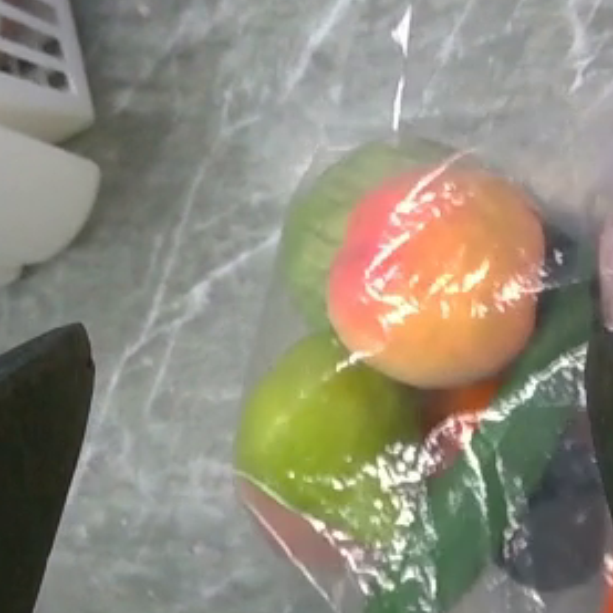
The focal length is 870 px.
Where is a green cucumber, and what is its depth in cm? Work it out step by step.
Pixel: (468, 503)
Endpoints: (468, 449), (532, 488)
Span in the image = √((532 - 468)² + (488 - 449)²) = 75 px
Actual span ≈ 2.6 cm
Depth = focal length × actual span / span in the image = 870 × 2.6 / 75 = 30.2 cm
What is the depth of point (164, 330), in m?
0.518
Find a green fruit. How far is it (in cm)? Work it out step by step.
Pixel: (330, 430)
Endpoints: (257, 384), (402, 486)
Span in the image = √((402 - 257)² + (486 - 384)²) = 177 px
Actual span ≈ 7.0 cm
Depth = focal length × actual span / span in the image = 870 × 7.0 / 177 = 34.4 cm
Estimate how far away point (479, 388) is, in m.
0.308
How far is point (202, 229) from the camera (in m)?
0.508
